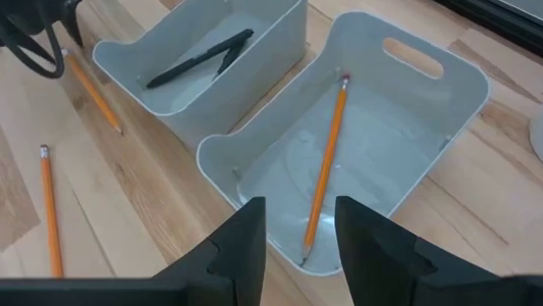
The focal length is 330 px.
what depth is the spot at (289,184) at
About 0.310 metres
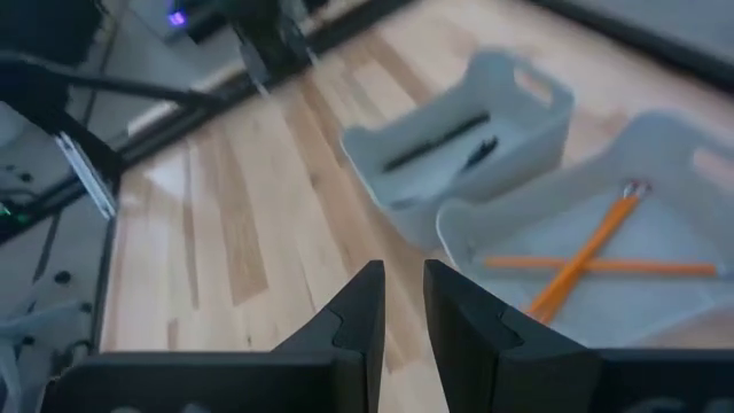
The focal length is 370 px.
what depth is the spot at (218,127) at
About 0.657 metres
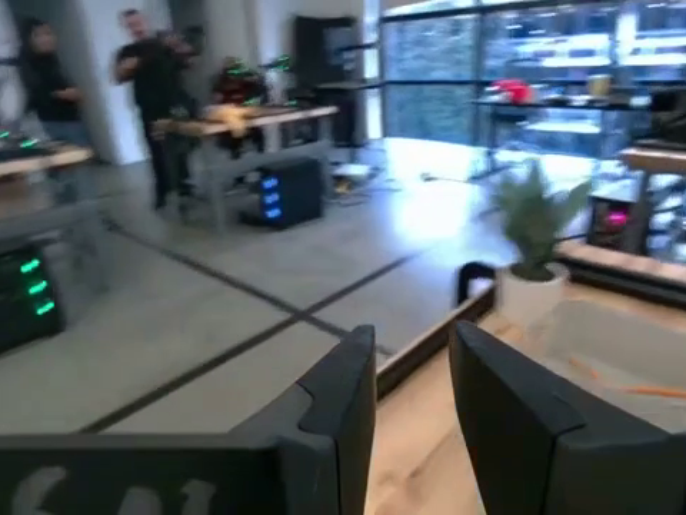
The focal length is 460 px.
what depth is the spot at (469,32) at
About 4.536 metres
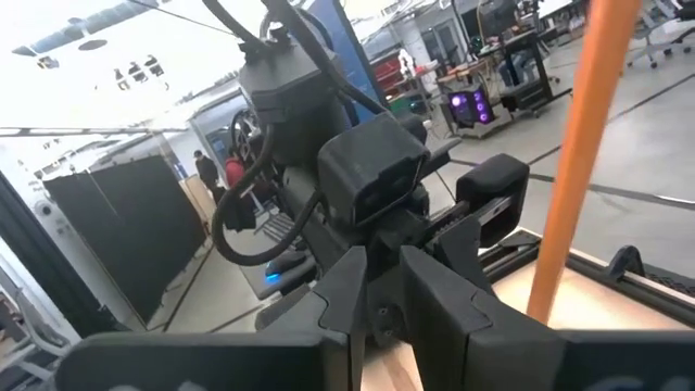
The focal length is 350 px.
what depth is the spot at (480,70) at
About 4.788 metres
